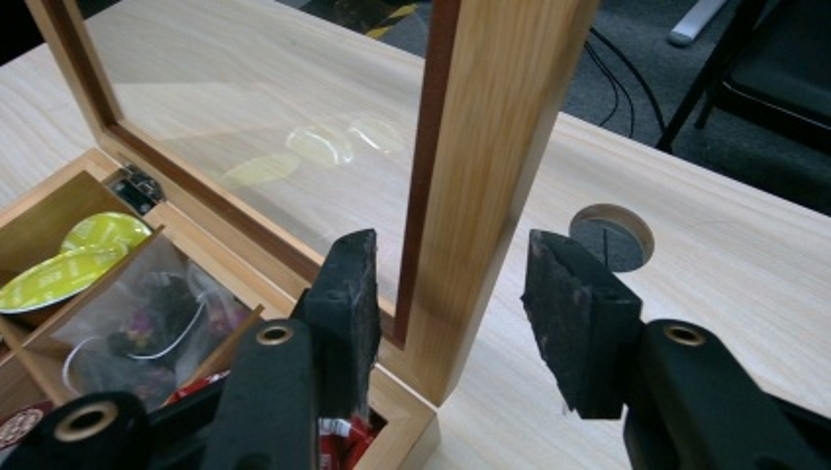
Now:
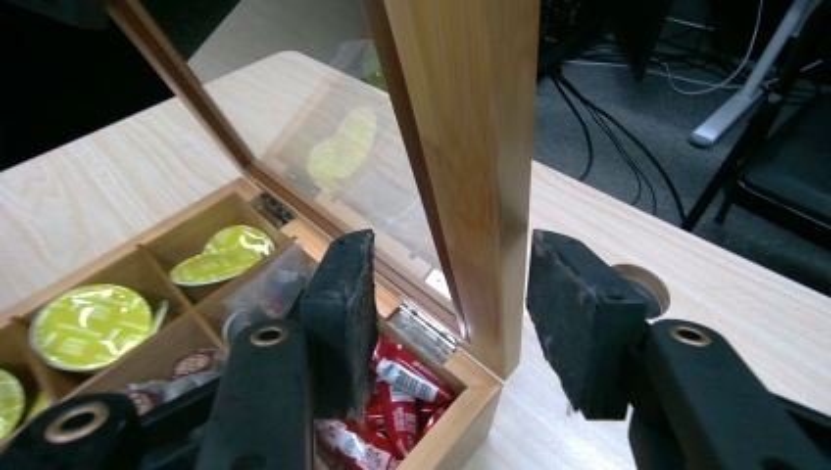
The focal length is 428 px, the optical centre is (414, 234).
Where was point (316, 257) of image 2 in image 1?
[190, 253]
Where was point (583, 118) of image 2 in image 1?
hidden
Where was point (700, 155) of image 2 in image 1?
[679, 55]
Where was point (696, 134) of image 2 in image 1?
[675, 32]
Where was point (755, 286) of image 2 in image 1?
[753, 216]
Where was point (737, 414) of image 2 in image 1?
on the gripper
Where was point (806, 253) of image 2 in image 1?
[787, 152]
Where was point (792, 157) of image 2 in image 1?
[782, 48]
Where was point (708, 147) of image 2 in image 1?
[688, 46]
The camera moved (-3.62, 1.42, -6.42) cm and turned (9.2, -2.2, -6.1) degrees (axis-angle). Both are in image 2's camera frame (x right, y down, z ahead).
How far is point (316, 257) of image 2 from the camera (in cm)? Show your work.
Same point in image 1: (190, 253)
Lens distortion: small
With the camera's turn undone = (190, 253) rotated by (-9.2, 2.2, 6.1) degrees = (203, 299)
Disparity in x = 203 - 316 = -113 px
Pixels from centre = 203 - 414 = -211 px
Depth = (focal length * move right - pixels from centre * move ahead) / disparity = (428 * (-3.62) - (-211) * (-6.42)) / (-113) = (-1549.36 - 1354.62) / (-113) = -2903.98 / (-113) = 25.7 cm
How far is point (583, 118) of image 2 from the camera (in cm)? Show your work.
Same point in image 1: hidden, so can't triangulate
Depth by eye: about 155.1 cm
